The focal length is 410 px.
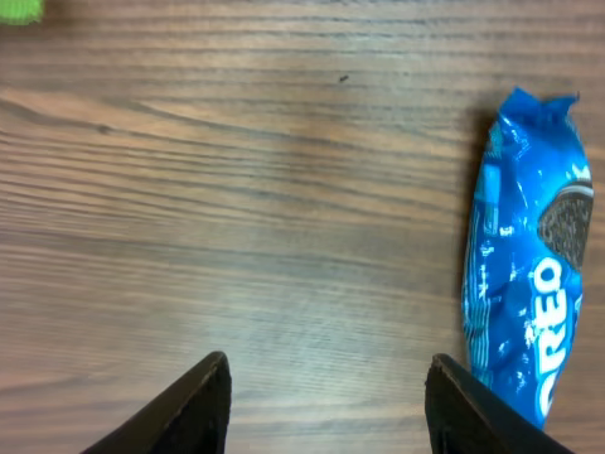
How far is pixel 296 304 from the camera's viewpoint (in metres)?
0.23

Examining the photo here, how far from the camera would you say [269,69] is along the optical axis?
197 millimetres

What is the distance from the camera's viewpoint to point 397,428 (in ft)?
0.83

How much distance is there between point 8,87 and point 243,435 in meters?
0.23

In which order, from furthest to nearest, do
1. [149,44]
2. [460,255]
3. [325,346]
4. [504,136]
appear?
[325,346] → [460,255] → [149,44] → [504,136]

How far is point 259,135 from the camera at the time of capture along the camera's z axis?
20.6 cm

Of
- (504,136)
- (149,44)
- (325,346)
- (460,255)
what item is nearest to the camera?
(504,136)

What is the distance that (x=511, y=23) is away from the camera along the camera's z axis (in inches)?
7.27

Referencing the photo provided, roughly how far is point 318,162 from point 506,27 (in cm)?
10.9

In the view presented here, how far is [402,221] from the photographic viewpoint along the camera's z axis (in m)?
0.21

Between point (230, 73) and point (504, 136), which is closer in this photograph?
point (504, 136)

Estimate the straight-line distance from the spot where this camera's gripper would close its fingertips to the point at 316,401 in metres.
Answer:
0.17

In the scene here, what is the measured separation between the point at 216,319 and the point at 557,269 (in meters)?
0.18

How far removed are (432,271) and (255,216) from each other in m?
0.10

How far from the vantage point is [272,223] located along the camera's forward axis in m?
0.22

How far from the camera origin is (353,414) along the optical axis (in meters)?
0.25

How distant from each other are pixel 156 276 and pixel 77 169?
0.225ft

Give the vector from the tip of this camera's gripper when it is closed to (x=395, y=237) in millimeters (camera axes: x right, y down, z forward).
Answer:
(44, -29, 122)

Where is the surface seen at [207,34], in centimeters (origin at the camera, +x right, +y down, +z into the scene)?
(-4.4, -9.0, 19.4)

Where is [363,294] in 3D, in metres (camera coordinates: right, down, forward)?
(0.034, 0.038, 0.228)

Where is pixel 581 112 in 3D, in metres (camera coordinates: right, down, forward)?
(0.139, -0.057, 0.194)

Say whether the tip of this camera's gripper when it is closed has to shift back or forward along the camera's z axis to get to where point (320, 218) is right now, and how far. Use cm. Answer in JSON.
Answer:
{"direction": "forward", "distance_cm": 12.2}

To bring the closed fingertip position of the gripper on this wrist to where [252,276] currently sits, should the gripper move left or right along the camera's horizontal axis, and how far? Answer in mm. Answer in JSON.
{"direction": "left", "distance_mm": 33}

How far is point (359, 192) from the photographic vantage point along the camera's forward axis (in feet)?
0.69

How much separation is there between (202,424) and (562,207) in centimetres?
17.1

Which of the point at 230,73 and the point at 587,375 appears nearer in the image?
the point at 230,73

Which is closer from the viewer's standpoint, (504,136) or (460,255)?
(504,136)
